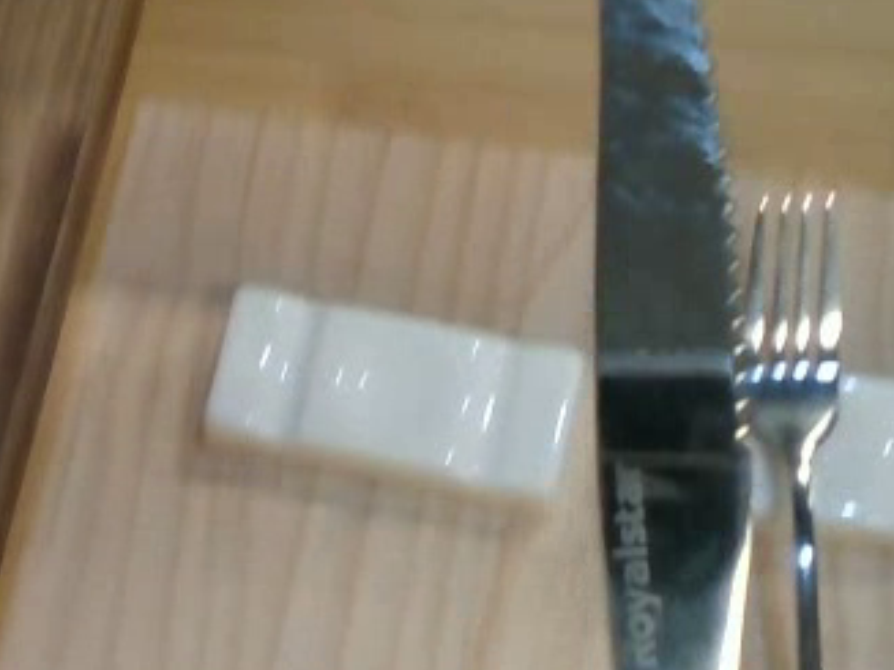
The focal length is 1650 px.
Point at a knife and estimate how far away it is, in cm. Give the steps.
Position in the image: (676, 477)
Opposite edges: (600, 418), (734, 414)
Size in pixels = √((734 − 600)² + (418 − 414)²) = 134 px
Physical size ≈ 1.3 cm
Distance = focal length × physical size ÷ size in pixels = 1650 × 1.3 ÷ 134 = 16.0 cm
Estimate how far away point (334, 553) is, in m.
0.477
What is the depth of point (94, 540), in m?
0.481
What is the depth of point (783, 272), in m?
0.481
